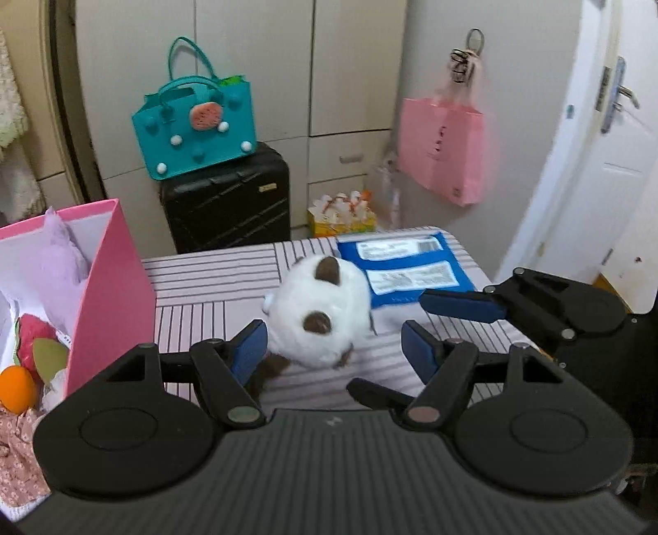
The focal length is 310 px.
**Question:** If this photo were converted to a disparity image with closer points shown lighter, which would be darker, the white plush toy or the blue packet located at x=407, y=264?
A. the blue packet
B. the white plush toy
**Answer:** A. the blue packet

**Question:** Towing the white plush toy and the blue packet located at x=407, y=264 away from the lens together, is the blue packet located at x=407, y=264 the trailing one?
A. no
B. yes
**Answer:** A. no

